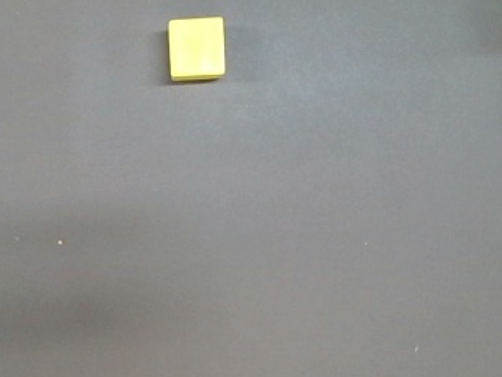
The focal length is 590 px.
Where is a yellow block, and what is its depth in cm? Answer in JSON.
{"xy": [197, 40], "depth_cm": 52.7}
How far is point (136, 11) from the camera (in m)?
0.57
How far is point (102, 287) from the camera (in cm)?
61.9
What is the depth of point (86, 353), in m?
0.63
